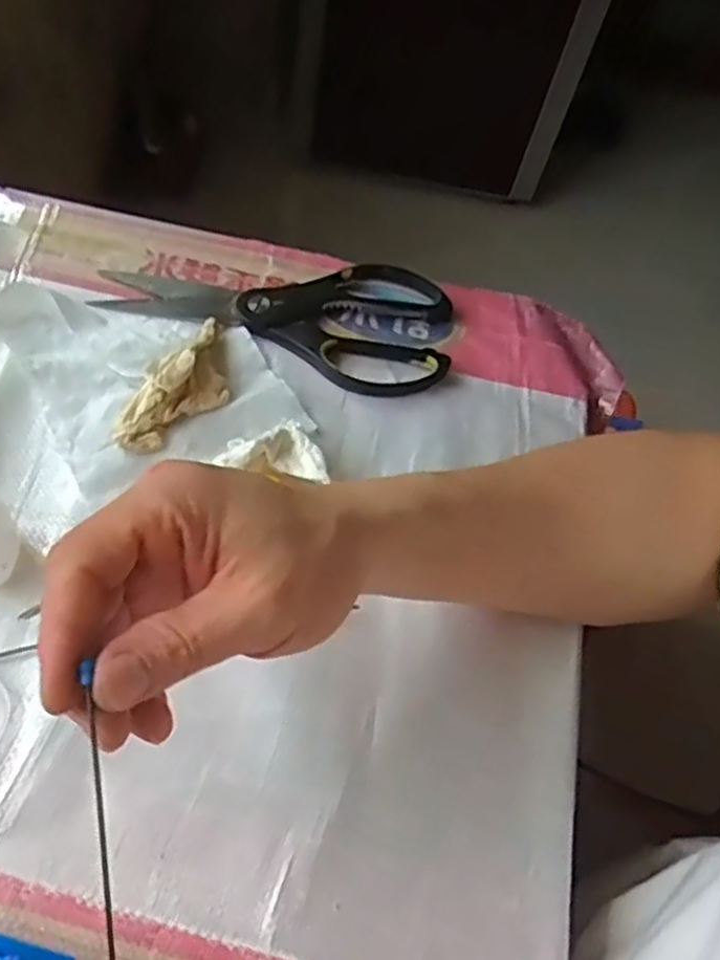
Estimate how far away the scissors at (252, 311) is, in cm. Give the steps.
Opposite edges: (94, 307), (453, 307)
Physical size across the line of sight ≈ 22.4 cm
Size in pixels = 453 - 94 = 359 px
Focal length ≈ 770 px
Distance = focal length * physical size / size in pixels = 770 * 22.4 / 359 = 48.0 cm
